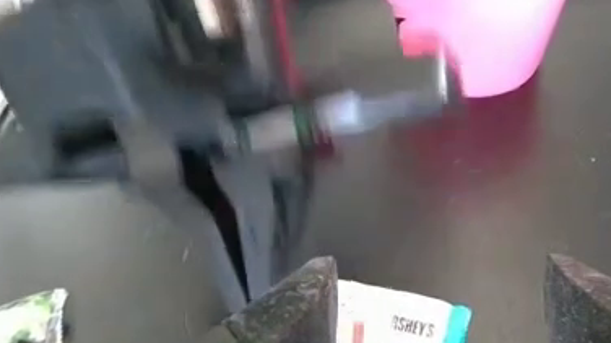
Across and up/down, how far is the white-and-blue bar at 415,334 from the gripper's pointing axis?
Move 5 mm right and 112 mm down.
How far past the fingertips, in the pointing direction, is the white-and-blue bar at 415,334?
I'd say 144 mm.
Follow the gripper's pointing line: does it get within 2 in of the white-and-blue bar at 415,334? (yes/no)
no
